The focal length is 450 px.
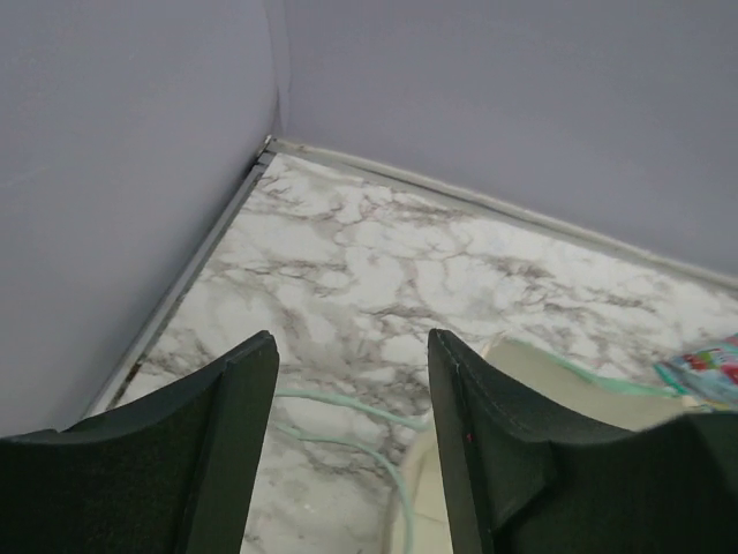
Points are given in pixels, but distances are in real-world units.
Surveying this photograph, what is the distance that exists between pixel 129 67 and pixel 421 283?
382 mm

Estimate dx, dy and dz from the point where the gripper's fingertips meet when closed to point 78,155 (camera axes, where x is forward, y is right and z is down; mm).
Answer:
(200, -223, -118)

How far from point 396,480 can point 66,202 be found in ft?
1.25

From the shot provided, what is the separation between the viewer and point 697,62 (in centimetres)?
46.6

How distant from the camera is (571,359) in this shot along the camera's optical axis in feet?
1.80

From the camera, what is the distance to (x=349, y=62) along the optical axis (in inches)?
22.91

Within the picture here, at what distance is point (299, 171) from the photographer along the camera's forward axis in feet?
2.18

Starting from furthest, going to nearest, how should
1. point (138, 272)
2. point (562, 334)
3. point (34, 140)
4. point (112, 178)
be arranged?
1. point (562, 334)
2. point (138, 272)
3. point (112, 178)
4. point (34, 140)

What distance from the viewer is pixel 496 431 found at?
70 millimetres

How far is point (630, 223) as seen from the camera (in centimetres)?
64.9

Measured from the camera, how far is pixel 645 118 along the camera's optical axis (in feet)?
1.73

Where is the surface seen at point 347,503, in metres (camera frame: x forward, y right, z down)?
(0.430, -0.024, 0.211)

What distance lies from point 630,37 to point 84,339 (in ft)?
2.05

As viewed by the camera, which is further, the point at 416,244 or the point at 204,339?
the point at 416,244

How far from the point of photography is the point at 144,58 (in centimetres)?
38.3

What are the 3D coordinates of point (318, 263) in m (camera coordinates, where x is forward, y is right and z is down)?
(0.578, -0.069, -0.025)

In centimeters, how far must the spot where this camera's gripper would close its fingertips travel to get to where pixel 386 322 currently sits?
39.6

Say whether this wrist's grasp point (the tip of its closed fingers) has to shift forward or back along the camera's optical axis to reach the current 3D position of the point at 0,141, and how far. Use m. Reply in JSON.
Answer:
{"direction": "forward", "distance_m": 0.136}

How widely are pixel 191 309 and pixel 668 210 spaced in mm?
635

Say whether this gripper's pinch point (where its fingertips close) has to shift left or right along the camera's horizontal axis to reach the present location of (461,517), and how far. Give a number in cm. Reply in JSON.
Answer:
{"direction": "right", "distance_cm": 2.5}

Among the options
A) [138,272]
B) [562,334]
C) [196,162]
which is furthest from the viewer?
[562,334]

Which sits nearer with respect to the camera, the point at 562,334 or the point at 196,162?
the point at 196,162

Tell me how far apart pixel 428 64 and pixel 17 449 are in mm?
593

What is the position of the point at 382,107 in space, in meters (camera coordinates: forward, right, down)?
(0.621, 0.012, -0.241)

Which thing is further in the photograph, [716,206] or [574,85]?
[716,206]

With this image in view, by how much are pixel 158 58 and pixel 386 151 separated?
0.35m

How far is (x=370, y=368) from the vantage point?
509mm
